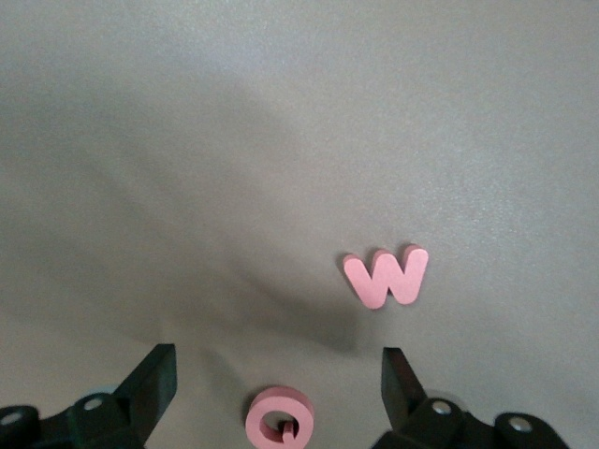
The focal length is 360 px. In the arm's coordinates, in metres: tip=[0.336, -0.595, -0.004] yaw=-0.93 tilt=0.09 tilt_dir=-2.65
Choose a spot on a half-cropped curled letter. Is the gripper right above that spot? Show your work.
Half-cropped curled letter: pixel (281, 418)
Where the gripper would land: (280, 360)
Error right in the picture ≈ -0.001 m
Error up in the picture ≈ -0.031 m
Picture right, in the arm's axes = (cos(yaw), sin(yaw)) = (cos(-0.93), sin(-0.93)) = (0.598, -0.802)
Picture up, in the arm's axes = (-sin(yaw), cos(yaw)) = (0.802, 0.598)
Move = error right × picture right + error up × picture up = -0.001 × (0.598, -0.802) + (-0.031) × (0.802, 0.598) = (-0.025, -0.018) m
Target = tip + move = (0.336, -0.595) + (-0.025, -0.018) = (0.311, -0.613) m
Distance to move = √((-0.025)² + (-0.018)²) = 0.031 m
Lined up (within 0.02 m)? 0.031 ≥ 0.02, so no
